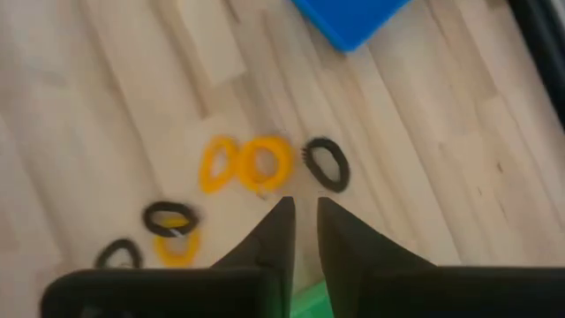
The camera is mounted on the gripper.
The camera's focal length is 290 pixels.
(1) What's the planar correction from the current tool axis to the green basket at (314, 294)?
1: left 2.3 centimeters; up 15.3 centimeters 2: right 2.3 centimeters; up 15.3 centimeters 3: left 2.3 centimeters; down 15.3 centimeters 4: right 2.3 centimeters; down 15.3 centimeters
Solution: 4
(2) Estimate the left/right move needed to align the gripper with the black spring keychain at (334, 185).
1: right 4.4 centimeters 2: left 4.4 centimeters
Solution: 1
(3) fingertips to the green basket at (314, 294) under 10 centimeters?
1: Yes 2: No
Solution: 2
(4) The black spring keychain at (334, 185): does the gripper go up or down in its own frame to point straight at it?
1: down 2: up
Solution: 1
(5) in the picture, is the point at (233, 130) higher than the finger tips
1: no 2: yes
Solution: 2
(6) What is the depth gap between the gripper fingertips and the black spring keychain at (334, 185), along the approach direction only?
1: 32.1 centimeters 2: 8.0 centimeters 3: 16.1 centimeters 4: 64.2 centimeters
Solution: 3
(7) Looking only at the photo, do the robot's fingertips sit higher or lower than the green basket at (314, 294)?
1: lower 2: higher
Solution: 2
